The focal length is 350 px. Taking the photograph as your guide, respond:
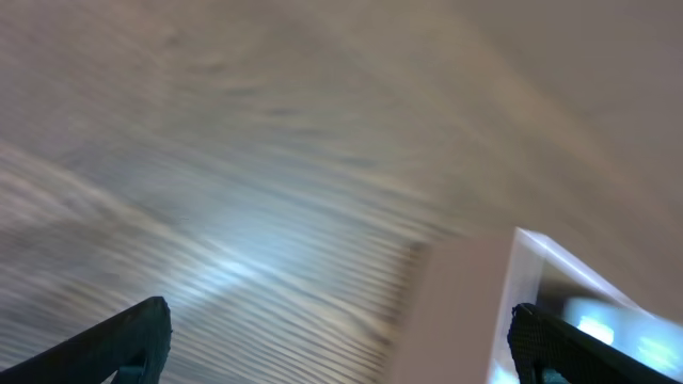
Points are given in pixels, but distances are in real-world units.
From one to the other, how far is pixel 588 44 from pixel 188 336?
49.5 cm

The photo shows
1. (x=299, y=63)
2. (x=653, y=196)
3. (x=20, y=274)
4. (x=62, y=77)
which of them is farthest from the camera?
(x=653, y=196)

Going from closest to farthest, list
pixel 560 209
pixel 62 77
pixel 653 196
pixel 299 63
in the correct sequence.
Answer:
pixel 62 77
pixel 299 63
pixel 560 209
pixel 653 196

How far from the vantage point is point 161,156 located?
23.0 centimetres

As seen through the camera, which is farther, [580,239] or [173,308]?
[580,239]

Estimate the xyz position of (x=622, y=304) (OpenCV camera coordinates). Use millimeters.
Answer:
(211, 84, 258)

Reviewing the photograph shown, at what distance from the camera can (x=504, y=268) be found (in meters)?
0.231

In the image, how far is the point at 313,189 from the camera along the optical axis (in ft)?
0.909

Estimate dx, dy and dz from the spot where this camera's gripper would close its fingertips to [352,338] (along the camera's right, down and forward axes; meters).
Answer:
(0.009, 0.078, 0.171)

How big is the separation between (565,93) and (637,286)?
11.25 inches

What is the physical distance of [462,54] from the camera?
0.403m

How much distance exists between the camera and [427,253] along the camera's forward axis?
314mm

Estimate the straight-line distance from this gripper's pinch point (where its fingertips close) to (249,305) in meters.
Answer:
0.160

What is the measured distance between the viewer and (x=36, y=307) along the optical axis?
0.185 metres

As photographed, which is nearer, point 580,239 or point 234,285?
point 234,285

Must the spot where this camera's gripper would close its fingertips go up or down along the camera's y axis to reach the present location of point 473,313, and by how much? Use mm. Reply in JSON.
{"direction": "down", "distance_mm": 47}

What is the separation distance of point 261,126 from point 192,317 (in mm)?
143

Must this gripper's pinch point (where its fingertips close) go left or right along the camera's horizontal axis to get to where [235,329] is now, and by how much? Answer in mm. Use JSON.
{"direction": "left", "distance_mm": 70}

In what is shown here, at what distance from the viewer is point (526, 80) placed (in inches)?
17.87

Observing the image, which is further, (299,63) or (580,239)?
(580,239)

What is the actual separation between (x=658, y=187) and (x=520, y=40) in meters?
0.360

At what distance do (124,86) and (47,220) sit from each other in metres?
0.095

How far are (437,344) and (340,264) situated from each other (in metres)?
0.090

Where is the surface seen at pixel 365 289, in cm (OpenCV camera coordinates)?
(1.8, 7.8, 28.0)

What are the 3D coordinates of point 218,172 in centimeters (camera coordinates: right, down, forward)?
(-8.8, -1.5, 24.5)

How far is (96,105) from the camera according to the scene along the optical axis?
0.717 ft

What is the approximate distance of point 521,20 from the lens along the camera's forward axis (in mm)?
401
